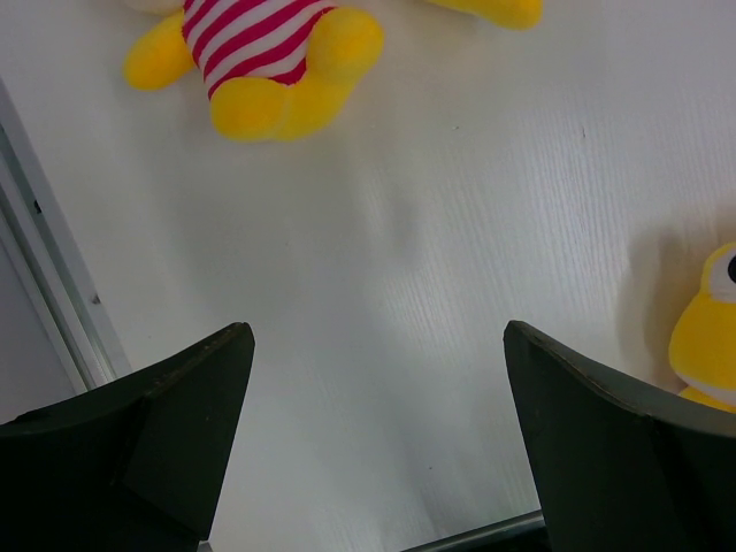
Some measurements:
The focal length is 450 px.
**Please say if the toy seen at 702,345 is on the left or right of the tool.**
Right, as far as I can tell.

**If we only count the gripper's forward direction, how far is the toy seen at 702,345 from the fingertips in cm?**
7.1 centimetres forward.

